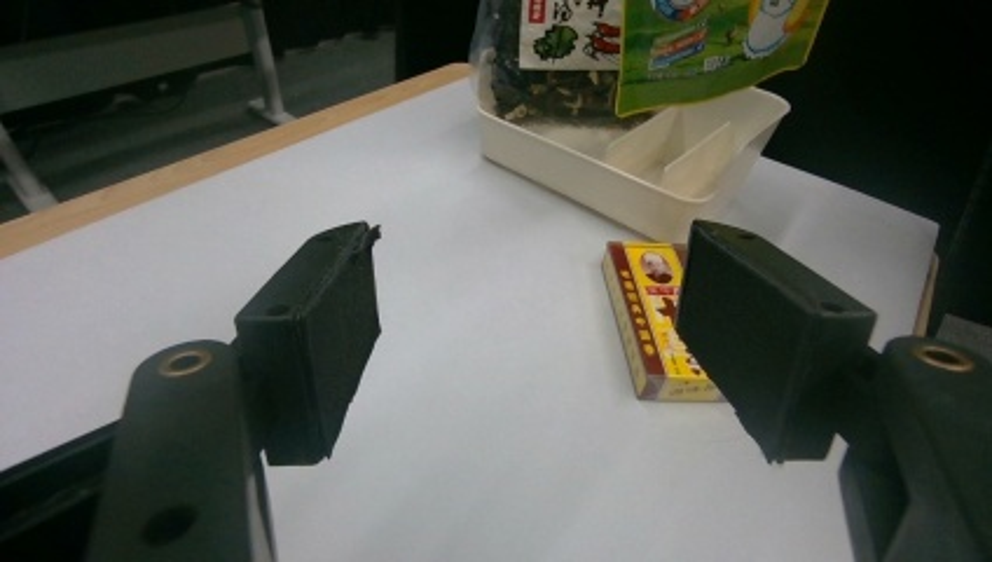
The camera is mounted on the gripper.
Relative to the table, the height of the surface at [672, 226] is one inch.
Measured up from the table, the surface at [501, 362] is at zero inches.
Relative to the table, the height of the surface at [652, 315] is one inch.
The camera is ten inches above the table.
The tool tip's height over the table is seven inches.
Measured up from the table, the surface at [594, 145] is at one inch.
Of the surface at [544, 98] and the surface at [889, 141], the surface at [544, 98] is higher.
